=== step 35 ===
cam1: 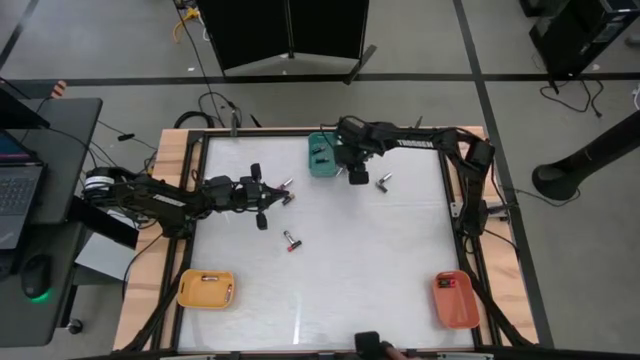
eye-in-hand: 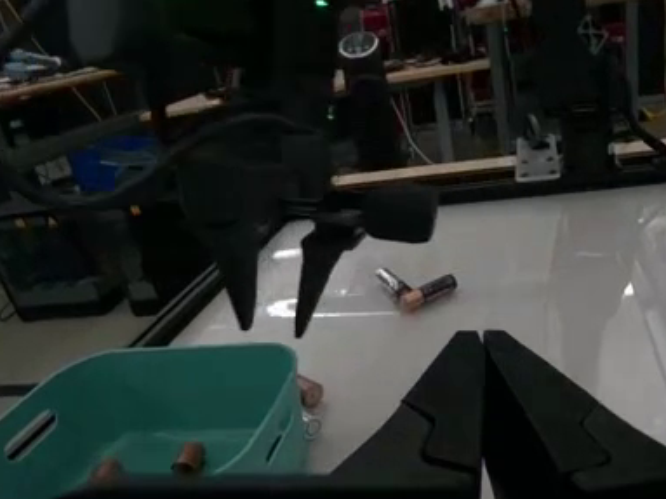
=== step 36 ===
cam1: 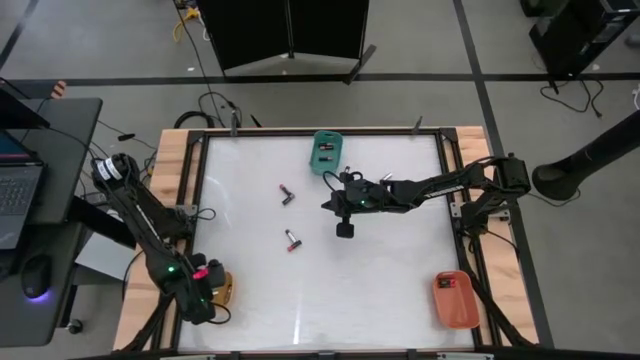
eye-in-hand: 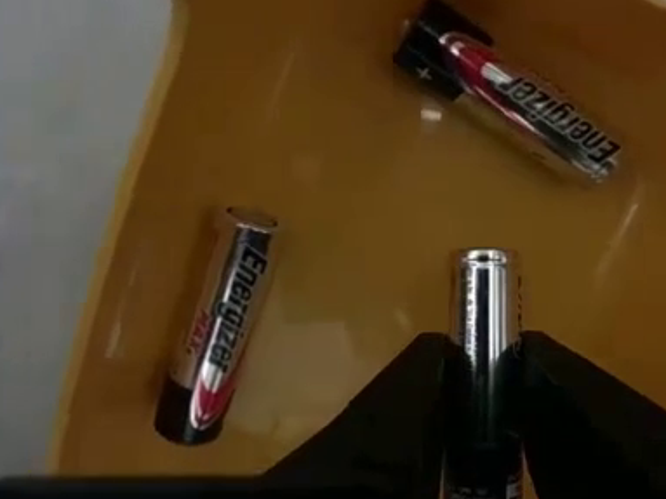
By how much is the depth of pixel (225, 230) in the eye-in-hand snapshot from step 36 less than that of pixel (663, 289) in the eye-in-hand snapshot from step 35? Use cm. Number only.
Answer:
26.0
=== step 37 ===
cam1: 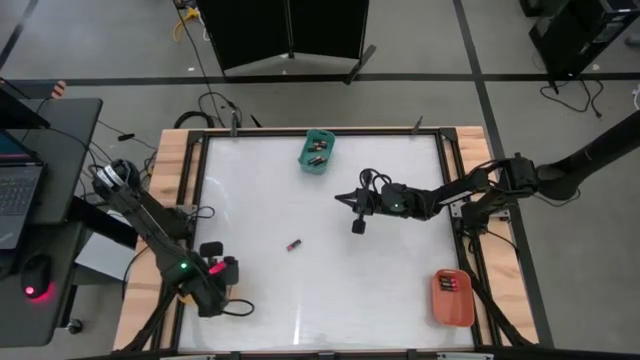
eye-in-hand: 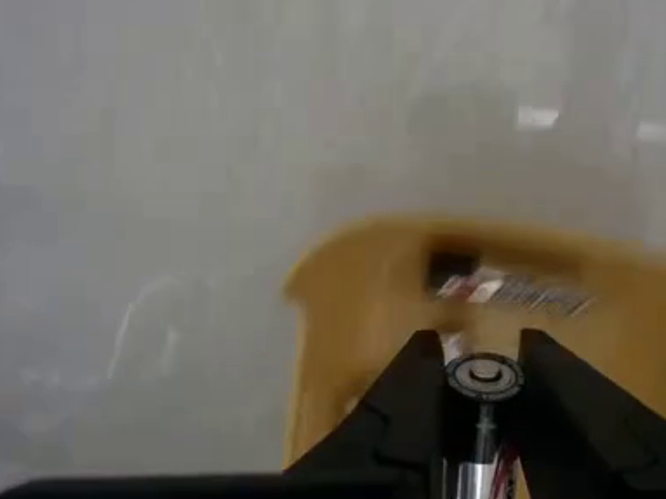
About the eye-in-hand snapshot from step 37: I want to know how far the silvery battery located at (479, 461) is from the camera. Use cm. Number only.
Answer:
8.9
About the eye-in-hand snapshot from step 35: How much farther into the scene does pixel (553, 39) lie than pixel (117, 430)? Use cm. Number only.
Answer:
14.7
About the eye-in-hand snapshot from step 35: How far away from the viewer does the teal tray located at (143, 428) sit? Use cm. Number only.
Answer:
37.3
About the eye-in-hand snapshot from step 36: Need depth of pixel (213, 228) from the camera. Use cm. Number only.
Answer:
12.4
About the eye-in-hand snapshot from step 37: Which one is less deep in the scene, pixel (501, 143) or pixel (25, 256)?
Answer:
pixel (501, 143)
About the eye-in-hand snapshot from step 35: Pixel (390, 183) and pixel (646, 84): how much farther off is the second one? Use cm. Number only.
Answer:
260.2
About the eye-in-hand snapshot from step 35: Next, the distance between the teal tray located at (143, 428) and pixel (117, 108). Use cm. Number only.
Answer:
386.6
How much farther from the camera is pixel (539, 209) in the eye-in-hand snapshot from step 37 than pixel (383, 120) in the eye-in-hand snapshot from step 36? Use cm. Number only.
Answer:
5.1
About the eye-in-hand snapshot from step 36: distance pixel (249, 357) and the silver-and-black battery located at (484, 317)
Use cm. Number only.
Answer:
6.7
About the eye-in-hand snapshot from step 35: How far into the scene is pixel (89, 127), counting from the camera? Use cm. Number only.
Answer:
374.7
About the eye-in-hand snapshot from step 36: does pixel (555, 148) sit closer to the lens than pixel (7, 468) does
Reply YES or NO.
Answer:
YES.
